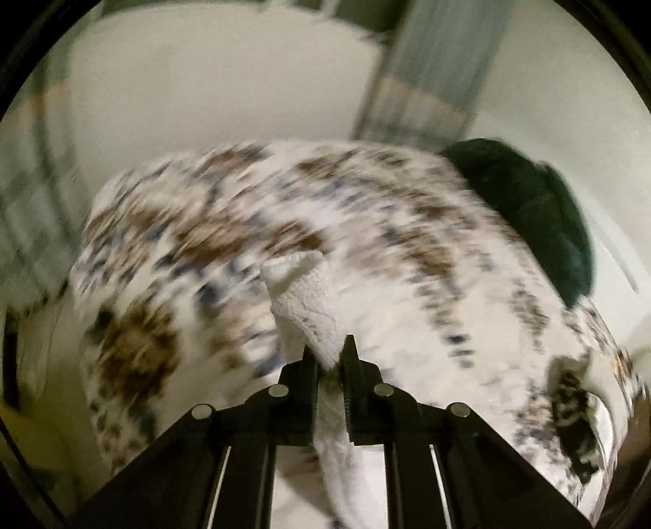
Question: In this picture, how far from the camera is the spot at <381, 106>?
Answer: Approximately 44.3 inches

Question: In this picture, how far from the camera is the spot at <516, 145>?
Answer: Approximately 48.5 inches

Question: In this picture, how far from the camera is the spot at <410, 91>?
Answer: Approximately 43.4 inches

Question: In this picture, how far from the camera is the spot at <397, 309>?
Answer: Approximately 15.2 inches

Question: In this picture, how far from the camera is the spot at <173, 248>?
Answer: Approximately 13.7 inches

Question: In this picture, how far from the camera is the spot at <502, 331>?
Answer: Approximately 17.6 inches

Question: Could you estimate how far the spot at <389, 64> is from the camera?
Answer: Approximately 36.1 inches

